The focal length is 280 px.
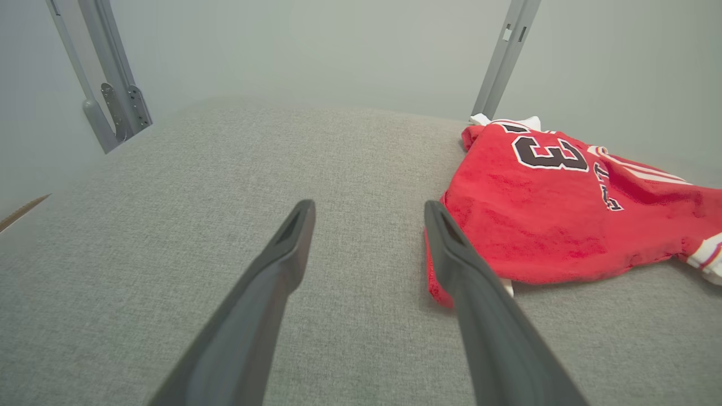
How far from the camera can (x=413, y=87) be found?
28.22 inches

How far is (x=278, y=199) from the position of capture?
0.244 metres

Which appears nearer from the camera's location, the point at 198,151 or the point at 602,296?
the point at 602,296

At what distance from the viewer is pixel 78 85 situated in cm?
56.9

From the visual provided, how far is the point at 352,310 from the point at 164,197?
190 millimetres

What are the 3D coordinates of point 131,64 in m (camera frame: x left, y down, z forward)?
(0.572, -0.328, 0.658)

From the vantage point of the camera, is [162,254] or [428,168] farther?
[428,168]

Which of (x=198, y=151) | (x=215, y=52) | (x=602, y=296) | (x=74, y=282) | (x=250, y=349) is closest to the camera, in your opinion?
(x=250, y=349)

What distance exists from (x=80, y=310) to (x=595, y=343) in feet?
1.090

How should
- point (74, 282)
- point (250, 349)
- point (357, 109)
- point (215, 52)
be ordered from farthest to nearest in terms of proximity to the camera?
1. point (215, 52)
2. point (357, 109)
3. point (74, 282)
4. point (250, 349)

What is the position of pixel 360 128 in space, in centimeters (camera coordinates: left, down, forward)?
(0.1, -9.0, 37.0)

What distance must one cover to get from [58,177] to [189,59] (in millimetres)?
380

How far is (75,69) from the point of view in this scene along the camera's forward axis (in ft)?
1.823

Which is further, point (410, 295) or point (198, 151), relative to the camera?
point (198, 151)

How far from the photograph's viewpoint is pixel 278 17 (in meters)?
0.599

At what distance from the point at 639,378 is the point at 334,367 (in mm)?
195

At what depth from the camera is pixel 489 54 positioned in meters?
0.661

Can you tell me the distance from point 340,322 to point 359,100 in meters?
0.660

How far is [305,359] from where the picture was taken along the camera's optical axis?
158 millimetres

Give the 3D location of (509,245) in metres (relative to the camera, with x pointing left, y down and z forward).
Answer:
(-0.112, 0.038, 0.207)

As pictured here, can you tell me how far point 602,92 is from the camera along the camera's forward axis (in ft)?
2.391

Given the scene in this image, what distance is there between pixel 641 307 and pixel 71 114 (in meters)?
0.948

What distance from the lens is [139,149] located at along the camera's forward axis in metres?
0.294
